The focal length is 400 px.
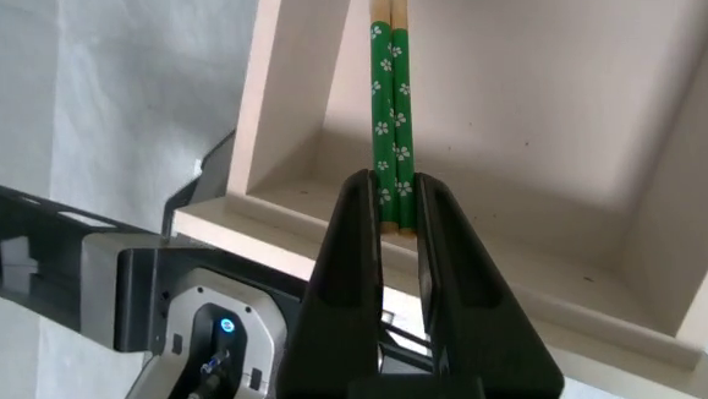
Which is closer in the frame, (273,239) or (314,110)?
(273,239)

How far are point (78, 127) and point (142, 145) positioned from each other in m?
0.206

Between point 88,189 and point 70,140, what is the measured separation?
0.138m

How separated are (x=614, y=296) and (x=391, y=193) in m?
0.283

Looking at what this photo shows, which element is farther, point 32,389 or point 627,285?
point 32,389

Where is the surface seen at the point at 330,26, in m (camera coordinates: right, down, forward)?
(-0.022, -0.167, 0.383)

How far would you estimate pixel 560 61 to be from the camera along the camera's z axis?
1.198ft

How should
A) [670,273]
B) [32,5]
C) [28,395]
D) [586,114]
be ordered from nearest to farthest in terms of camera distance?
[670,273] → [586,114] → [32,5] → [28,395]

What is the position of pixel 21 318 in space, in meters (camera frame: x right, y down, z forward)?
(-0.973, 0.350, 1.187)

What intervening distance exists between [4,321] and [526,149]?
1432 mm

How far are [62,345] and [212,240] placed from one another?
4.182 ft

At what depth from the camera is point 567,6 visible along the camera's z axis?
1.170ft

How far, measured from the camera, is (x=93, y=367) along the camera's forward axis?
120.4 centimetres

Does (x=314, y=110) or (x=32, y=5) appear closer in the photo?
(x=314, y=110)

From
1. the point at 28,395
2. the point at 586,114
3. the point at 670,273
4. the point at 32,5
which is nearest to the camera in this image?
the point at 670,273

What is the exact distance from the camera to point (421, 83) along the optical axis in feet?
1.321

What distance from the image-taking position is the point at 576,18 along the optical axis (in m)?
0.356

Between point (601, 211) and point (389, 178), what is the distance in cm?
34.0

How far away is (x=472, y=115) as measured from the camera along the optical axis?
39.5 centimetres

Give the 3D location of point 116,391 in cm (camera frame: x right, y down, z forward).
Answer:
(-70.5, 57.0, 120.0)

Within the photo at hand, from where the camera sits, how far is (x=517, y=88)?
0.379 m

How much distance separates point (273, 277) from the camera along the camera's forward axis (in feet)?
0.976

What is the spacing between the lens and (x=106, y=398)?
1226 mm
